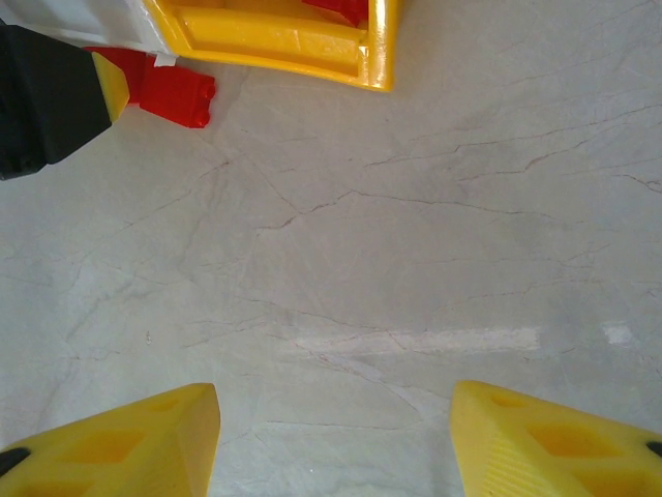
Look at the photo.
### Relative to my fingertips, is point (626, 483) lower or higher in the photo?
lower

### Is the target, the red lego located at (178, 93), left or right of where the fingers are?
left

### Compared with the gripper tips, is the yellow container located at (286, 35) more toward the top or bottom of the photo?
top

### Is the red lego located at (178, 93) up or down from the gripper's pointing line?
up

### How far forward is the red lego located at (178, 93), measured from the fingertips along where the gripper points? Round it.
about 18 cm

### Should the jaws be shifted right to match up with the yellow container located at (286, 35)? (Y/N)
N

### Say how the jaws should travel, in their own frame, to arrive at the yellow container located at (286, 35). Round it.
left 2 cm; up 8 cm; forward 14 cm

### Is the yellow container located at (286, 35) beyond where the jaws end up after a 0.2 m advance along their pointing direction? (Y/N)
N

